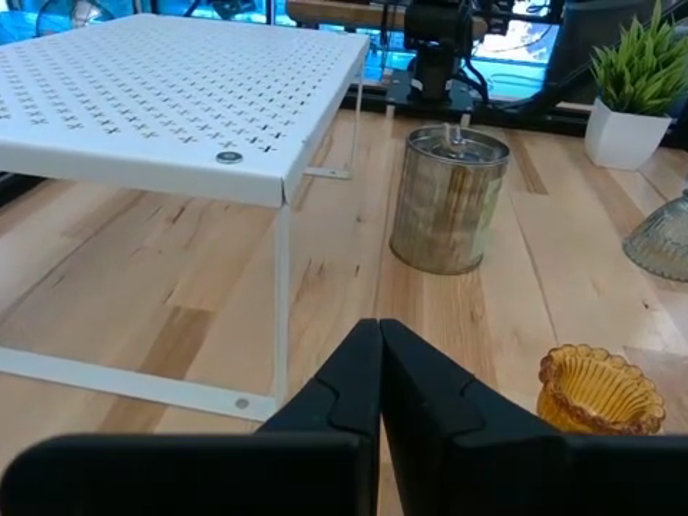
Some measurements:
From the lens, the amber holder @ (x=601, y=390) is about 0.171 m away.
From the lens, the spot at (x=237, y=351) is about 0.301 m away.
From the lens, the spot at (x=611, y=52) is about 0.584 m away.
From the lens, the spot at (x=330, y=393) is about 0.069 m away.
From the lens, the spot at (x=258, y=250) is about 0.398 m away.
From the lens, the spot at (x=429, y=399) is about 0.068 m away.
